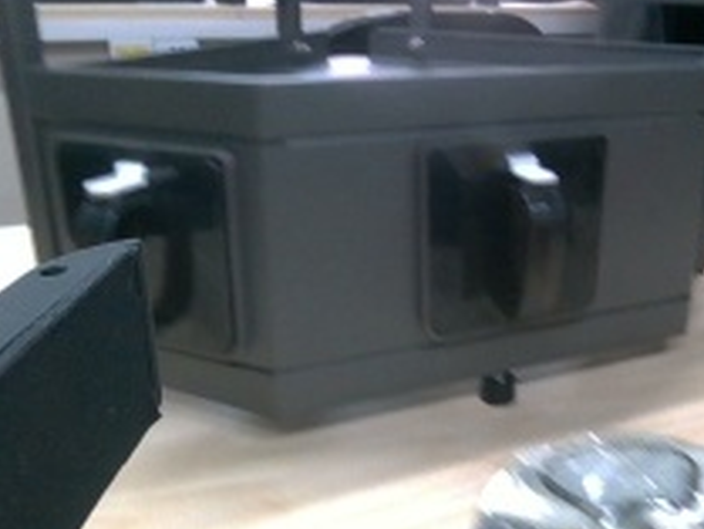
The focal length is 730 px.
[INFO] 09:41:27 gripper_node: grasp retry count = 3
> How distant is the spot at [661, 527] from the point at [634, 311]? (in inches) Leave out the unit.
8.0
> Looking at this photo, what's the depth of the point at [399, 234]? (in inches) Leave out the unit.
9.0
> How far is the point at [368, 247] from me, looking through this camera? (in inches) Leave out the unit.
8.9
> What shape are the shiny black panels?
They are roughly square with rounded corners.
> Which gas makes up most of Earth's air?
Nitrogen
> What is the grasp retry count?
3
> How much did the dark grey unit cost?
I can't tell its price from the photo.
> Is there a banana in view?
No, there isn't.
